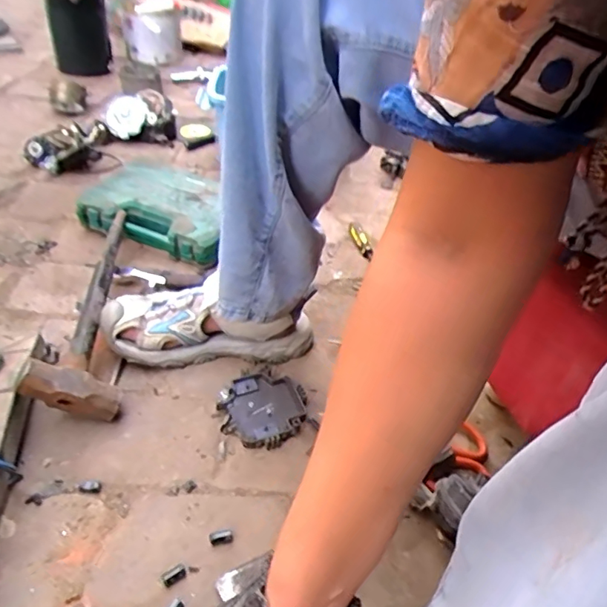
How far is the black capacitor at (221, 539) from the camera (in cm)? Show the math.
Edge pixels: (209, 540), (233, 535)
Actual size ≈ 2.4 cm
Apparent size = √((233 - 209)² + (540 - 535)²) = 25 px
Focal length ≈ 510 px
Distance = focal length × actual size / apparent size = 510 × 2.4 / 25 = 49.0 cm
